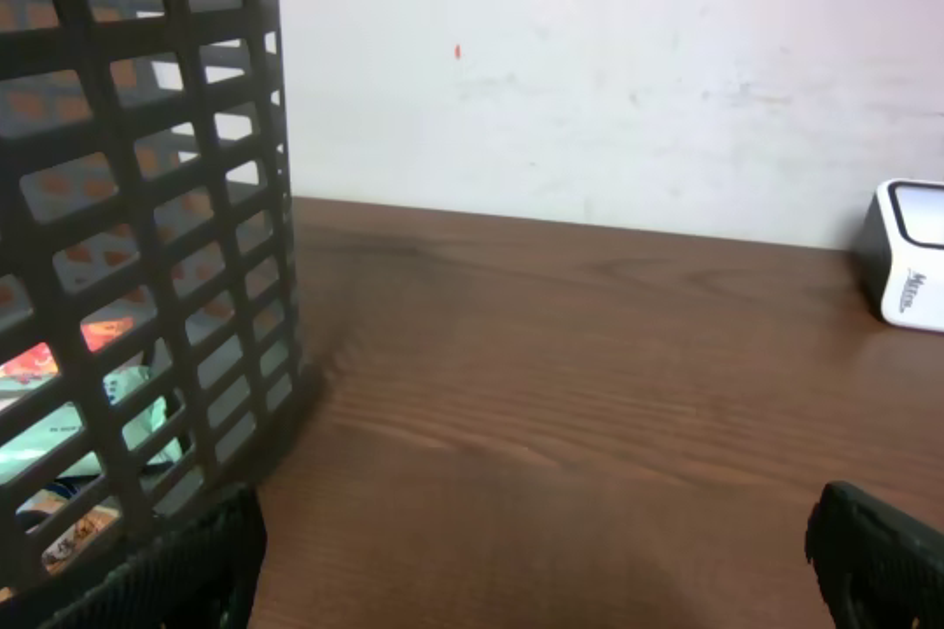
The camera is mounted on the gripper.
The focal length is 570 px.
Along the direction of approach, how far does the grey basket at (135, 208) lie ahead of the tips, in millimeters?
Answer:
Approx. 103 millimeters.
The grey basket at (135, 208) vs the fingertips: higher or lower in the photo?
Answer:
In the photo, the grey basket at (135, 208) appears higher than the fingertips.
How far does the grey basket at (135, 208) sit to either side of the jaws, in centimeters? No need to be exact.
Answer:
Roughly 12 centimeters left for the grey basket at (135, 208).
